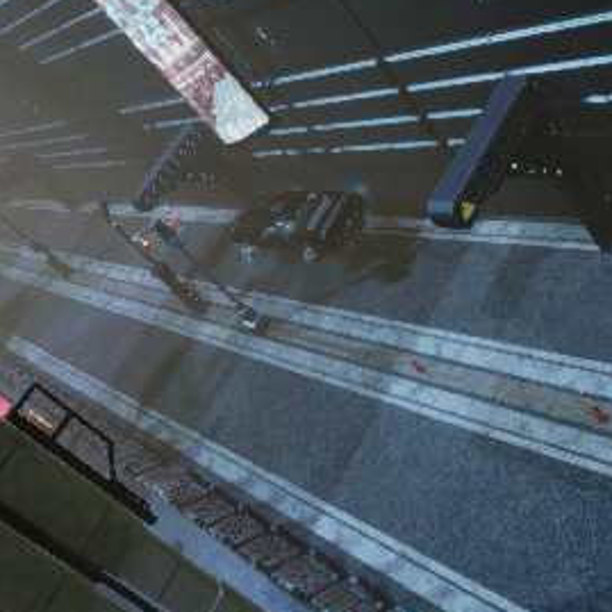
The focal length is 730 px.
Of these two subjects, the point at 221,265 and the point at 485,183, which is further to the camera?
the point at 221,265

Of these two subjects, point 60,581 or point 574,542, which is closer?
point 60,581

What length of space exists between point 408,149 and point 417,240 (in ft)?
10.8

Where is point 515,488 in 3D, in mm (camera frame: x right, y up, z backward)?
(3815, -3364, -16247)

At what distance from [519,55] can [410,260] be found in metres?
7.73

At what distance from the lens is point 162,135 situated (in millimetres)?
26586

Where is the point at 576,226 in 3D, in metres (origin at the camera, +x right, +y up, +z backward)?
(6.22, 2.10, -19.22)

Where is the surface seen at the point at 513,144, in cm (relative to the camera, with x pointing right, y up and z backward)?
(391, 329, -1526)

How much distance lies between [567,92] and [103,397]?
18.5 metres

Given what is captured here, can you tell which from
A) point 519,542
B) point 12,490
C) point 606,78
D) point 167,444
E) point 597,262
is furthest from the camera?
point 167,444

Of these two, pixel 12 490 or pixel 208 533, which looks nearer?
pixel 12 490

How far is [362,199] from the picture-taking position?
2238 cm

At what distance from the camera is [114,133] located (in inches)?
1134

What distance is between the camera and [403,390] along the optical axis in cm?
1917

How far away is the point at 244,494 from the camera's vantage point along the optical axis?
20016mm

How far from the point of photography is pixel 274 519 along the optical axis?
1902 centimetres

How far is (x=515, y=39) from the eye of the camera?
48.3 ft

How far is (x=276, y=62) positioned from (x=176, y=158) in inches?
235

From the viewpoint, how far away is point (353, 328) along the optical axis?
21.4m

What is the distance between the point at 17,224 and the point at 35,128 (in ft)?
43.6

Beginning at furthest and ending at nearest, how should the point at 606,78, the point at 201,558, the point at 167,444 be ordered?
the point at 167,444 → the point at 201,558 → the point at 606,78

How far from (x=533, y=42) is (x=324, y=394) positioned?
10249 millimetres

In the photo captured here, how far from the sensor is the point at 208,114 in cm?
2374
